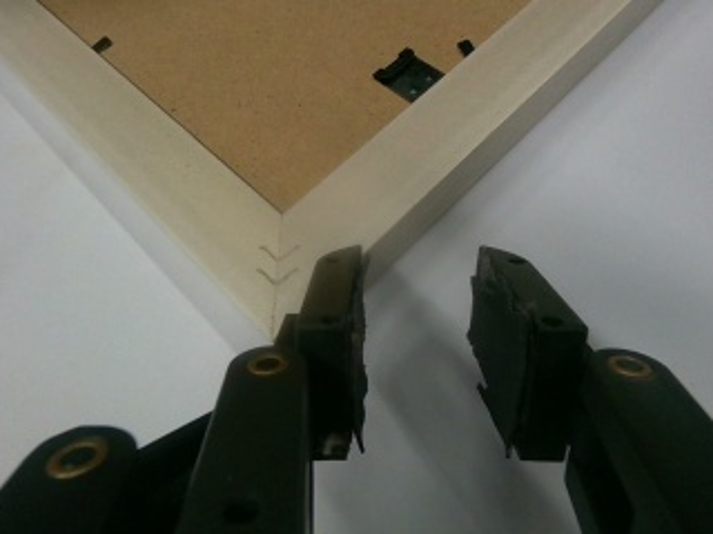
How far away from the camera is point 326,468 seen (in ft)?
0.368

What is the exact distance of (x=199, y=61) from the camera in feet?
0.501

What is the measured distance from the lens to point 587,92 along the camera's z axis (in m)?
0.151

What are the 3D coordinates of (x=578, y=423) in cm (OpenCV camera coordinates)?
(3.3, 2.3, 7.1)

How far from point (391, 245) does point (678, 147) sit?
0.327 ft

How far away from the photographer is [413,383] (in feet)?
0.389

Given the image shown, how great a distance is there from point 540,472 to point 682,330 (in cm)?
5.0

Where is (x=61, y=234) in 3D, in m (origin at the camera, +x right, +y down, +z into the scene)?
(-0.090, -0.010, 0.151)

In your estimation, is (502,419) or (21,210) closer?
(502,419)

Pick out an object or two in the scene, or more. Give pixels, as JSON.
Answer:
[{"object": "small black hanger clip", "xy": [406, 72]}]

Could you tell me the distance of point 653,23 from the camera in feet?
0.525

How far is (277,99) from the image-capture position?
13.7 centimetres

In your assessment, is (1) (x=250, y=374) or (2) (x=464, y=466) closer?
(1) (x=250, y=374)

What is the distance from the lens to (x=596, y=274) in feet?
0.409

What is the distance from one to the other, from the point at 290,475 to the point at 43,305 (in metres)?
0.124

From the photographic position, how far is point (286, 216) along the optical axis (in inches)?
3.93

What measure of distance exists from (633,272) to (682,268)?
0.041ft

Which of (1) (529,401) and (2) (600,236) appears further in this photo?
(2) (600,236)
